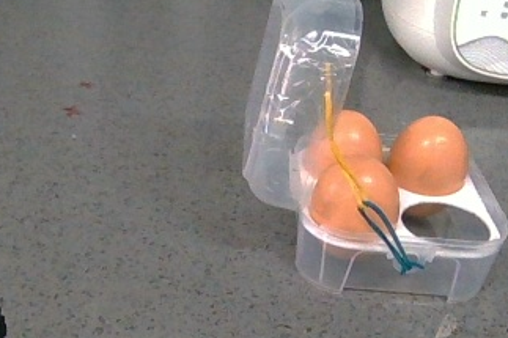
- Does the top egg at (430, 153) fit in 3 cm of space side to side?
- no
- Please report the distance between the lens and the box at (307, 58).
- 25.6 cm
